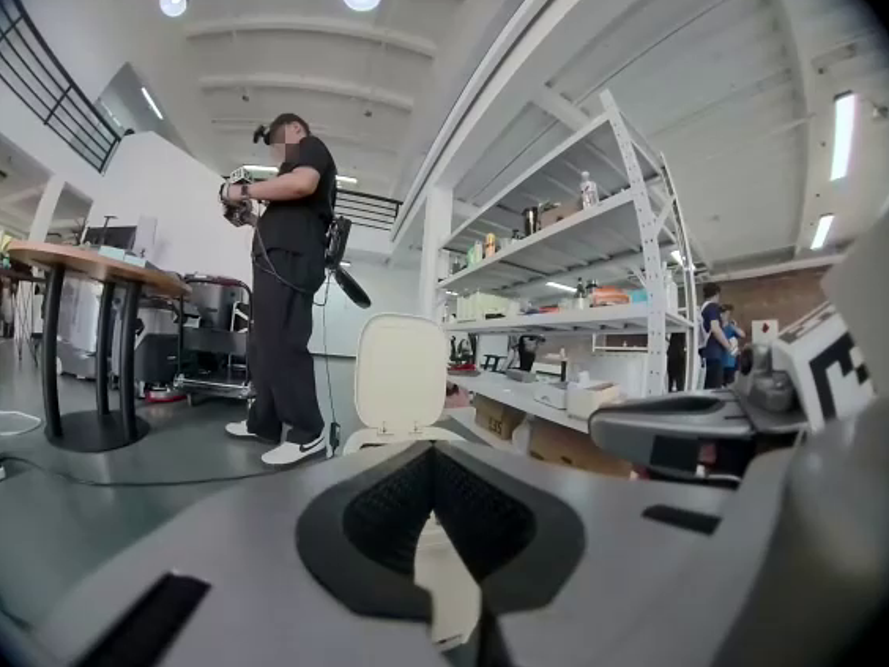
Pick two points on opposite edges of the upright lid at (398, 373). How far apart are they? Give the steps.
Real size ≈ 18.4 cm
Edges: (355, 373), (446, 373)
Apparent size = 446 - 355 = 91 px
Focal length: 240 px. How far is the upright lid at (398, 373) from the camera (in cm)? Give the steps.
Depth = focal length × real size / apparent size = 240 × 18.4 / 91 = 48.5 cm
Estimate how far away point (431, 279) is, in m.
2.261
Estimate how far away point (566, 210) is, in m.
0.963
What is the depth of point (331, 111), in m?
3.940
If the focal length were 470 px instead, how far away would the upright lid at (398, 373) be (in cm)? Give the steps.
Depth = focal length × real size / apparent size = 470 × 18.4 / 91 = 95.0 cm
